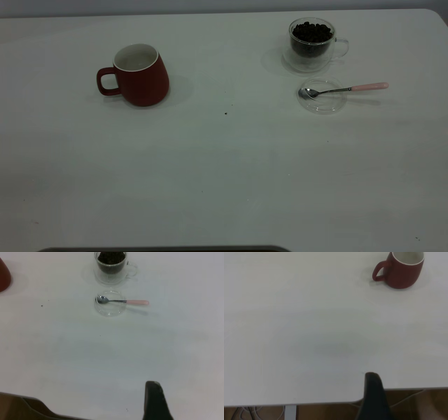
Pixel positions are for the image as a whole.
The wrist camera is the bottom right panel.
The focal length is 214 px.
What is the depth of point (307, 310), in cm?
54.3
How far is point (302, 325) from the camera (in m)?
0.525
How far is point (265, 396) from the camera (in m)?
0.452
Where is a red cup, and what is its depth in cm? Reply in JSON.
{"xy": [402, 269], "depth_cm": 50.1}
